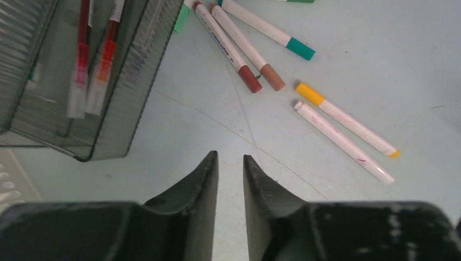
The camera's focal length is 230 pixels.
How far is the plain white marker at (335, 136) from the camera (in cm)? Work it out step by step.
True size: about 12.4 cm
Opposite edges: (295, 103), (391, 182)
Size in the image = sqrt((391 - 295)^2 + (182 - 103)^2) = 124 px
Depth = focal length * true size / size in the image = 230 * 12.4 / 124 = 23.0 cm
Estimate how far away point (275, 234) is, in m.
0.05
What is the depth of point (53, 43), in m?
0.17
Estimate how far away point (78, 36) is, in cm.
19.3
